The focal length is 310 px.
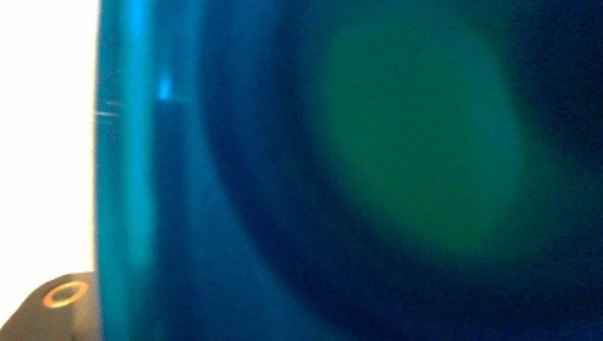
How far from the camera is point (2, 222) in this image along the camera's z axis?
0.179 meters

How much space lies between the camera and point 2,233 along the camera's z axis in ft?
0.582

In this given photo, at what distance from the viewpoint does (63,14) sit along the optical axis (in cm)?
21.9
